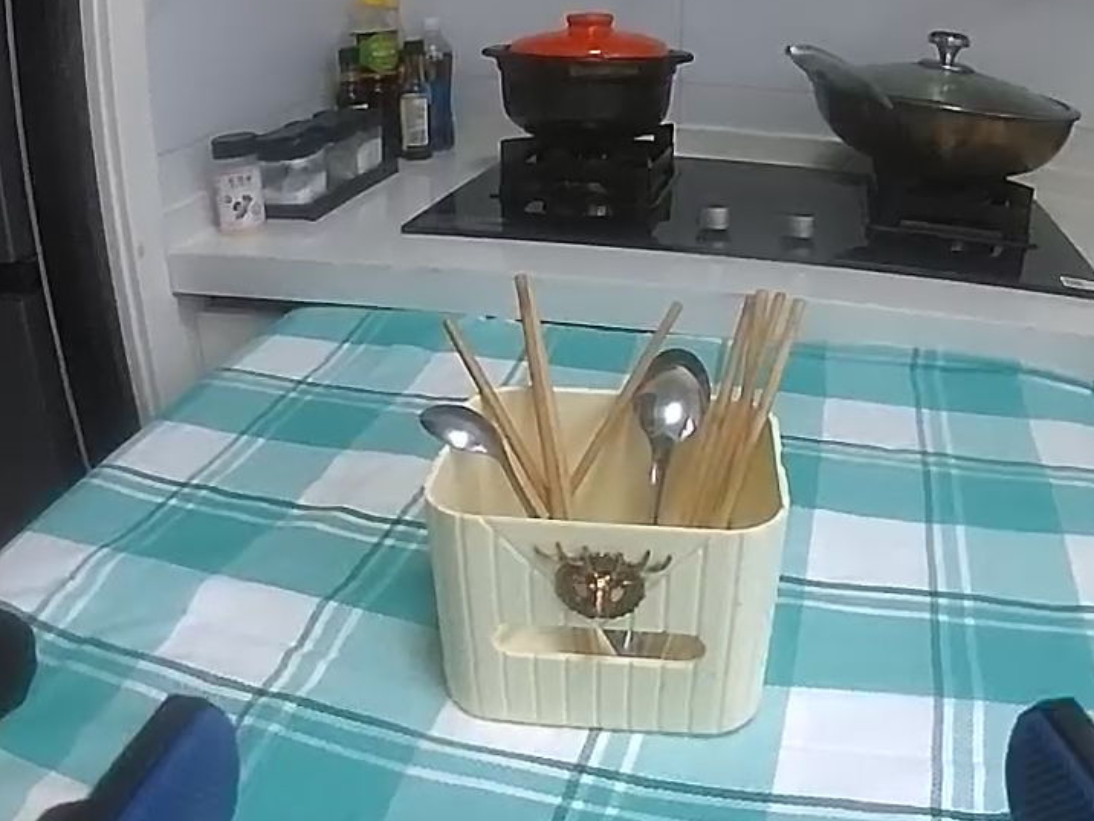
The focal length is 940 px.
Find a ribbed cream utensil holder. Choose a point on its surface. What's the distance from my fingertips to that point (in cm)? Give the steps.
Where the fingertips would meet: pixel (624, 683), depth ≈ 12.9 cm
Ribbed cream utensil holder: pixel (520, 652), depth ≈ 41.7 cm
Forward = object depth - fingertip depth = 41.7 - 12.9 = 28.8 cm
Right of the fingertips ≈ -4.5 cm
Down from the fingertips ≈ 6.7 cm
Distance = √(forward² + right² + down²) = √(28.8² + (-4.5)² + 6.7²) = 29.9 cm
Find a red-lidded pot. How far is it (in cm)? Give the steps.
Location: (587, 72)
Opposite edges: (500, 75), (674, 72)
Size in the image = √((674 - 500)² + (75 - 72)²) = 174 px
Physical size ≈ 19.7 cm
Depth = focal length · physical size / size in the image = 940 · 19.7 / 174 = 106.4 cm
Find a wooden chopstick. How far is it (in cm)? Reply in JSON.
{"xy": [511, 438], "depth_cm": 47.4}
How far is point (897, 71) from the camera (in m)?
0.953
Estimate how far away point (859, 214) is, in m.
1.034
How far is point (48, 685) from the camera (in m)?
0.433
